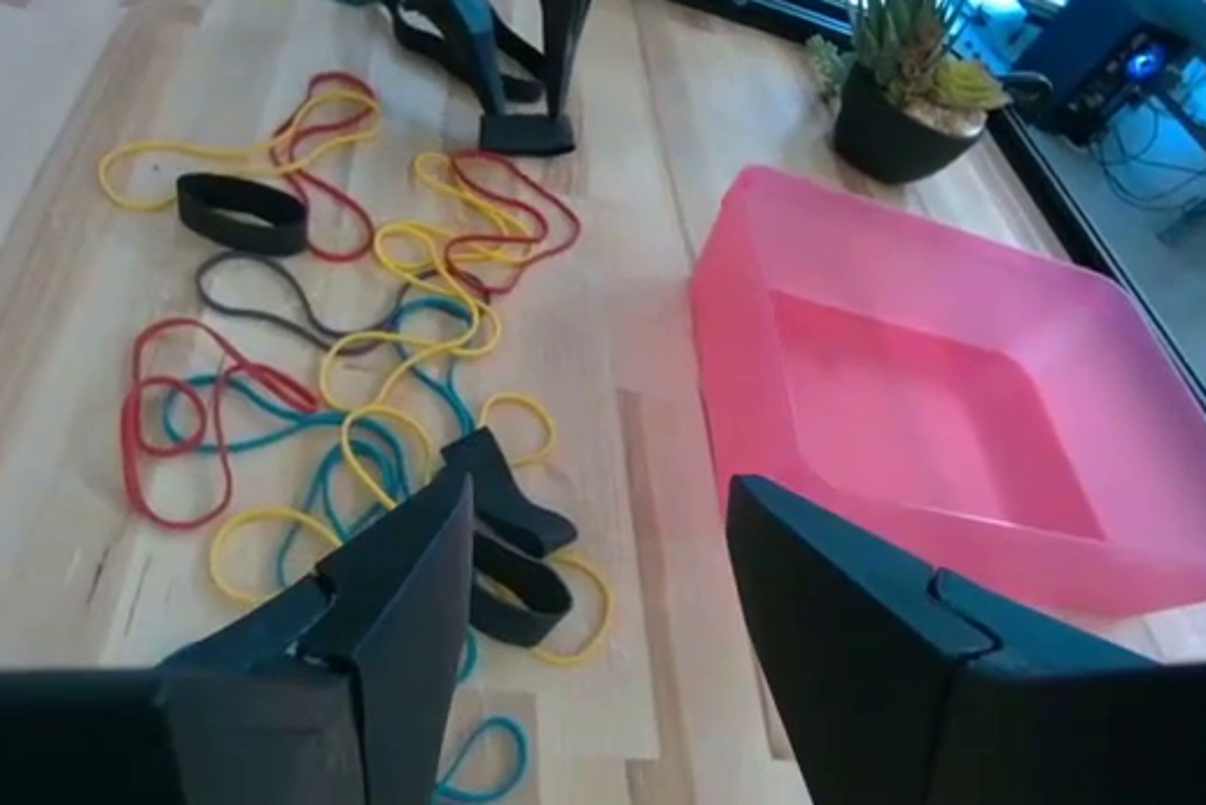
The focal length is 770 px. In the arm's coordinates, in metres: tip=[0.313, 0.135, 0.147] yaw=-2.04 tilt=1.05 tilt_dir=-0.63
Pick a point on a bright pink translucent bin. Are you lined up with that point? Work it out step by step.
Bright pink translucent bin: at (941, 386)
Spot straight below the gripper: (441, 761)
Offset right in the picture ≈ 0.269 m
Offset up in the picture ≈ 0.212 m
Picture right, in the arm's axes = (cos(yaw), sin(yaw)) = (cos(-2.04), sin(-2.04)) = (-0.452, -0.892)
Picture up, in the arm's axes = (-sin(yaw), cos(yaw)) = (0.892, -0.452)
Move = offset right × picture right + offset up × picture up = 0.269 × (-0.452, -0.892) + 0.212 × (0.892, -0.452) = (0.068, -0.336) m
Target = tip + move = (0.313, 0.135) + (0.068, -0.336) = (0.381, -0.201) m
Distance to move = √(0.068² + (-0.336)²) = 0.343 m
Lined up (within 0.02 m)? 0.343 ≥ 0.02, so no
